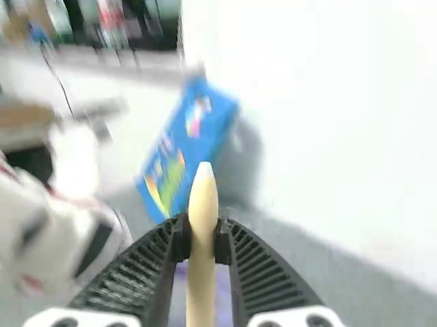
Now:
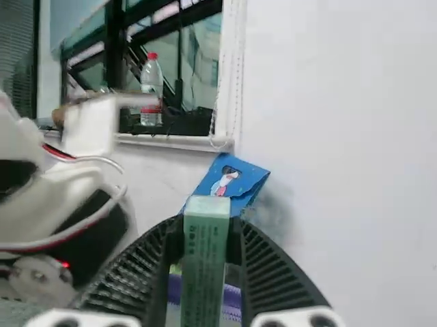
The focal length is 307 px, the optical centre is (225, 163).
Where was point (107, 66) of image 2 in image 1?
out of view
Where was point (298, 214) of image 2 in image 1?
[270, 141]
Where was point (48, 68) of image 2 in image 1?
out of view
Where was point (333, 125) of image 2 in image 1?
[302, 54]
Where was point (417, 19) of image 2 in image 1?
out of view
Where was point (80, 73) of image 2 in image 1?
out of view
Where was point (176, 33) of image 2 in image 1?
out of view
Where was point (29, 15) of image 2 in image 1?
out of view
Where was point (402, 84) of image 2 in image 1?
[368, 13]
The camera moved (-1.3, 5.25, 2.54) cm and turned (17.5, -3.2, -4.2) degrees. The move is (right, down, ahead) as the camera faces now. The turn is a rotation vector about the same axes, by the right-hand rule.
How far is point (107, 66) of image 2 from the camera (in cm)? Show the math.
Same point in image 1: out of view, so can't triangulate
Depth by eye ≈ 144.1 cm
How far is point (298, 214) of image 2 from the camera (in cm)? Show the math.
Same point in image 1: (270, 141)
Lens distortion: small
With the camera's turn undone = (270, 141) rotated by (-17.5, 3.2, 4.2) degrees = (287, 241)
Shift in y = 241 - 214 = 27 px
Pixels from centre = 241 - 163 = 78 px
Depth = (focal length * move down - pixels from centre * move ahead) / shift = (307 * 5.25 - 78 * 2.54) / 27 = (1611.75 - 198.12) / 27 = 1413.63 / 27 = 52.4 cm
